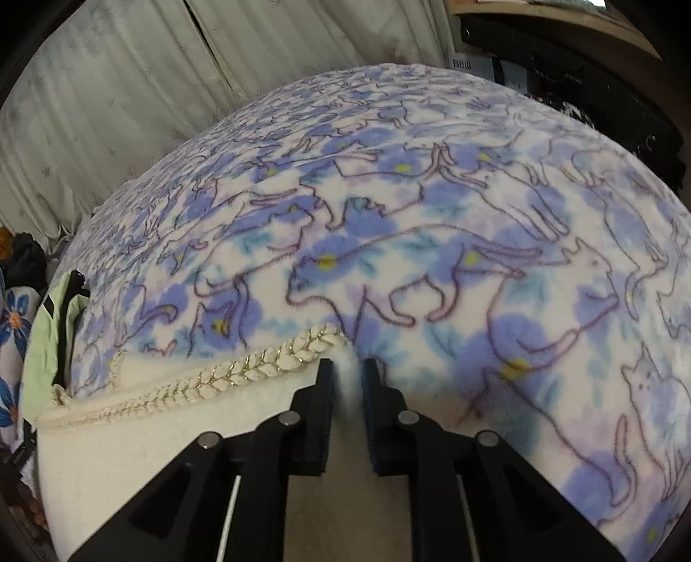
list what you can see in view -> A cat-and-flower print spread, a white fabric item with braided trim, pale curtains, some other fabric on the left, a dark case-like object at upper right and the gripper's fingers.
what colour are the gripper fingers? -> Black
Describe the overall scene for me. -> A gripper is at the edge of a white fabric item with braided trim, lying on a soft spread printed with cat outlines and flowers. Pale curtains hang behind it. There are other bits of fabric at the left edge and a dark case-like object at the upper right.
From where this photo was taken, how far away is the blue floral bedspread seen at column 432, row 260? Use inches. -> It's 6.2 inches away.
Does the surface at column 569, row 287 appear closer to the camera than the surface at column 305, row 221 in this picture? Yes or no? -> Yes
